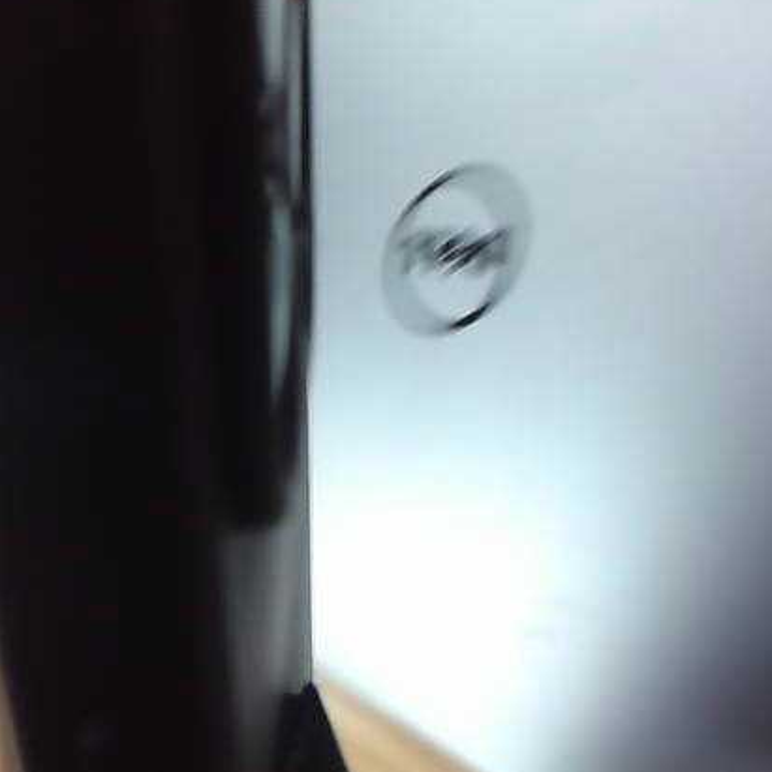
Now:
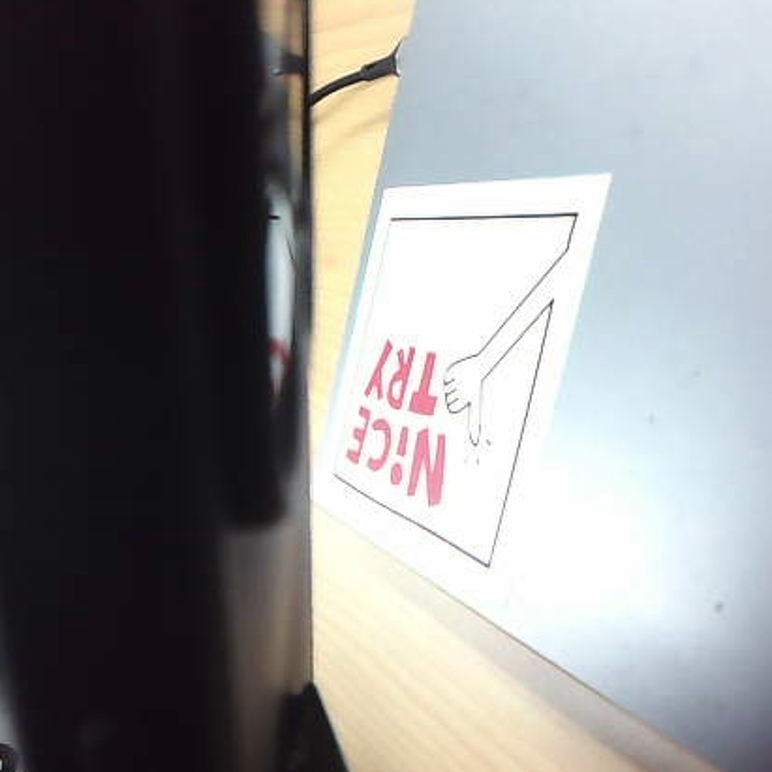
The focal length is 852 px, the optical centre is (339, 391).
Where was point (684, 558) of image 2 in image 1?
[336, 557]
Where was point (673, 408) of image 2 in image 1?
[330, 462]
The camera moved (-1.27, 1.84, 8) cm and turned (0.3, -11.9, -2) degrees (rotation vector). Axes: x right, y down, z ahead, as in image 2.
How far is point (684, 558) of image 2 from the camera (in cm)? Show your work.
Same point in image 1: (336, 557)
Lens distortion: small
Without the rotation = (336, 557) rotated by (-0.3, 11.9, 2) degrees = (509, 568)
Shift in x = 509 - 684 = -175 px
Pixels from centre = 509 - 339 = 170 px
Depth = (focal length · move right - pixels from centre · move ahead) / shift = (852 · (-1.27) - 170 · 8) / (-175) = (-1082.04 - 1360) / (-175) = -2442.04 / (-175) = 14.0 cm
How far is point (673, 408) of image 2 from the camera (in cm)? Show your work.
Same point in image 1: (330, 462)
Lens distortion: small
Without the rotation = (330, 462) rotated by (-0.3, 11.9, 2) degrees = (507, 471)
Shift in x = 507 - 673 = -166 px
Pixels from centre = 507 - 339 = 168 px
Depth = (focal length · move right - pixels from centre · move ahead) / shift = (852 · (-1.27) - 168 · 8) / (-166) = (-1082.04 - 1344) / (-166) = -2426.04 / (-166) = 14.6 cm
